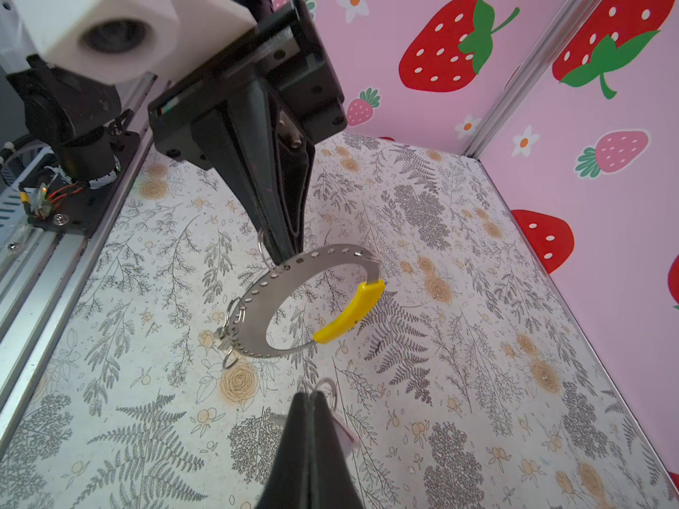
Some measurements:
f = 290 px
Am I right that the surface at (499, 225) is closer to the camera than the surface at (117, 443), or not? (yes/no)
No.
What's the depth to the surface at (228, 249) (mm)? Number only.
382
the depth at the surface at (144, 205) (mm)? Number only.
377
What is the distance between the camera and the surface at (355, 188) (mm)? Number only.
542
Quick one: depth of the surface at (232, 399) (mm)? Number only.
285
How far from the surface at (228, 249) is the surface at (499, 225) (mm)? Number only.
531
